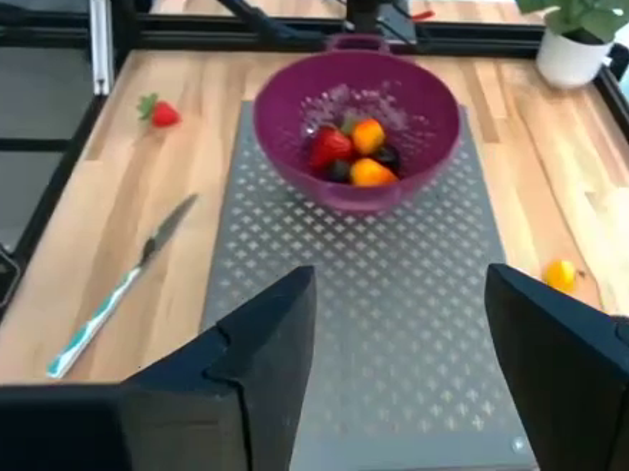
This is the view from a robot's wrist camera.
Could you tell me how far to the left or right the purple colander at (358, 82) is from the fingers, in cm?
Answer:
Something like 1.8 cm to the left.
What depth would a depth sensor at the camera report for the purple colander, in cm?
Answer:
Approximately 38.9 cm.
